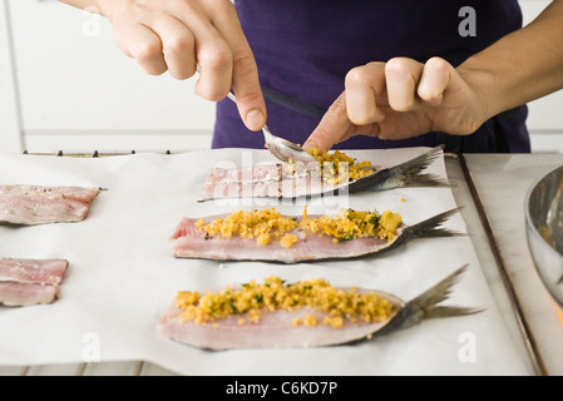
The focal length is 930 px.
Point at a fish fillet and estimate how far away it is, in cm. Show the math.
Location: (302, 333)
Edges: (157, 331), (478, 308)
Size in the image = √((478 − 157)² + (331 − 308)²) = 322 px
True size ≈ 17.0 cm
Distance from the camera = focal length × true size ÷ size in the image = 930 × 17.0 ÷ 322 = 49.1 cm
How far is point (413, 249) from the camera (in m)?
0.56
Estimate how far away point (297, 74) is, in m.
0.68
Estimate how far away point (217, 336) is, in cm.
48.7
